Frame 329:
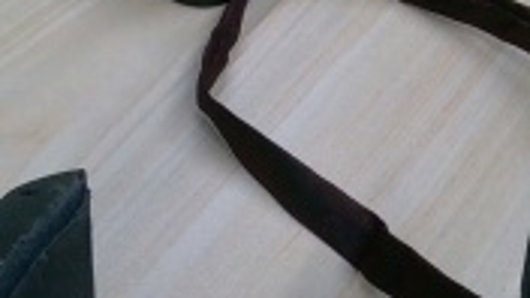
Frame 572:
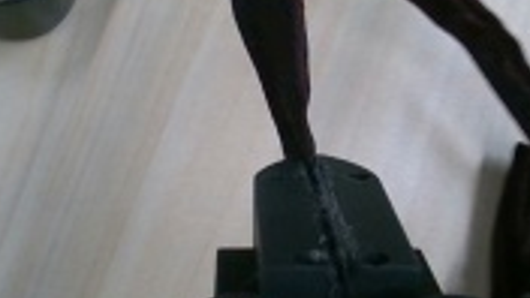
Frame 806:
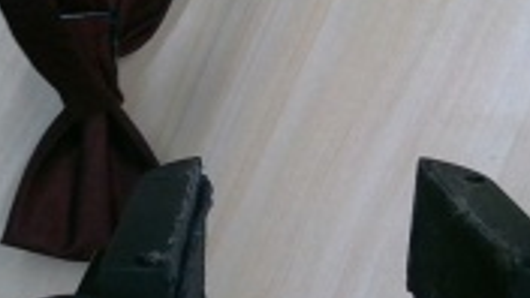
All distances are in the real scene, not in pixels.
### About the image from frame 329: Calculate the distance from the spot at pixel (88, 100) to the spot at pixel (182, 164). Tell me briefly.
My estimate is 3.5 centimeters.

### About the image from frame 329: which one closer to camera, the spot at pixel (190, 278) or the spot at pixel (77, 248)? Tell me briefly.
The spot at pixel (77, 248) sits closer.

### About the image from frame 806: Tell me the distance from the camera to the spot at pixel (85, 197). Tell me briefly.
Estimated at 21.4 centimeters.

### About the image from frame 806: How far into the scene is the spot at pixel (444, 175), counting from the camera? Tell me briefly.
I'd estimate 9.8 centimeters.

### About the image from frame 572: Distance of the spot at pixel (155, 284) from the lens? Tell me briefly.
Estimated at 19.3 centimeters.

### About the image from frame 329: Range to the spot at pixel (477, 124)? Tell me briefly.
Roughly 20.3 centimeters from the viewpoint.

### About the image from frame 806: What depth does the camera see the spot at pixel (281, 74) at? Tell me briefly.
It's roughly 23.9 centimeters from the lens.

